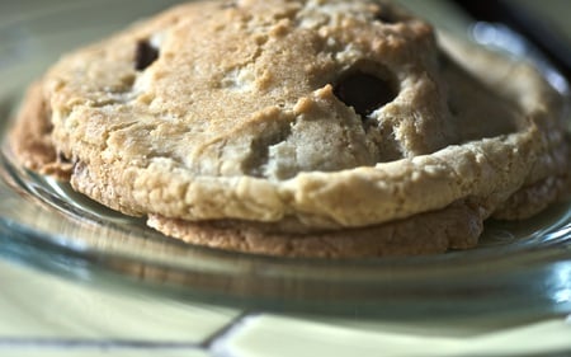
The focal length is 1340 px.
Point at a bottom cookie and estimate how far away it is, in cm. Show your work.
Position in the image: (338, 243)
Edge pixels: (150, 225), (480, 233)
Span in the image = √((480 − 150)² + (233 − 225)²) = 330 px
Actual span ≈ 4.8 cm
Distance from the camera = focal length × actual span ÷ span in the image = 1340 × 4.8 ÷ 330 = 19.5 cm
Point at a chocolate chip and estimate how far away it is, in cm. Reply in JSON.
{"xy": [364, 92], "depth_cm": 21.4}
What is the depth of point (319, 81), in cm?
21.1
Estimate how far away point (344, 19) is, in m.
0.225
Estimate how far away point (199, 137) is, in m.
0.200
